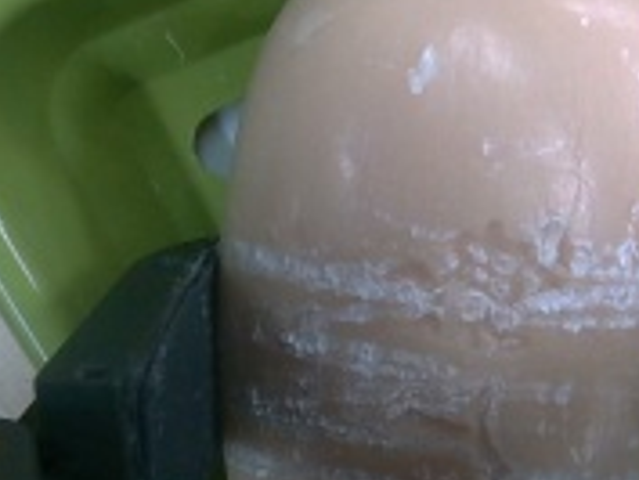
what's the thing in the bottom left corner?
It's a dark, blocky piece with angled faces, probably part of the gripper.
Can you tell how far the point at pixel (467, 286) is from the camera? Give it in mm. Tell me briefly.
About 70 millimeters.
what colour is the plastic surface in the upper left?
bright yellowish green
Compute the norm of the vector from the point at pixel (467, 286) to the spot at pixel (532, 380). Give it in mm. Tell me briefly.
approx 11 millimeters
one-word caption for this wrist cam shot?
Closeup
